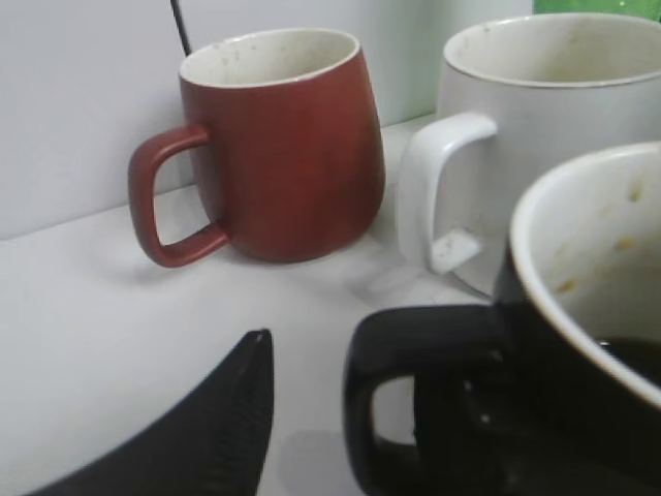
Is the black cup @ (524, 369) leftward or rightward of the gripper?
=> right
